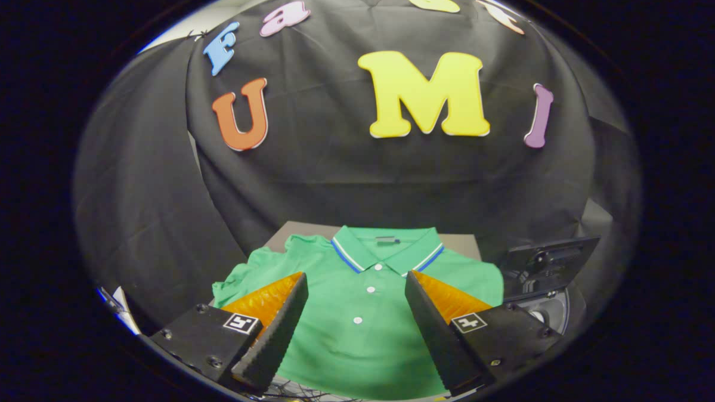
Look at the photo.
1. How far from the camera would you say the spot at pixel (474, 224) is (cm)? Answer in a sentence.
The camera sees the spot at pixel (474, 224) at a depth of 64.2 cm.
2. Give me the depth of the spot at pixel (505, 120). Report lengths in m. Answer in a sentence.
The camera sees the spot at pixel (505, 120) at a depth of 0.409 m.
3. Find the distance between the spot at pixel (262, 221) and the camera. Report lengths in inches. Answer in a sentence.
The estimated depth of the spot at pixel (262, 221) from the camera is 32.1 in.
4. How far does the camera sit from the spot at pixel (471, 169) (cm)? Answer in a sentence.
The spot at pixel (471, 169) lies at roughly 53.1 cm from the camera.
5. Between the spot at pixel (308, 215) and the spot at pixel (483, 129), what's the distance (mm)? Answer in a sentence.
The distance separating the spot at pixel (308, 215) and the spot at pixel (483, 129) is roughly 715 mm.
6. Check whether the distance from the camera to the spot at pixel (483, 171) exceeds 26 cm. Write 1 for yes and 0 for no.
1
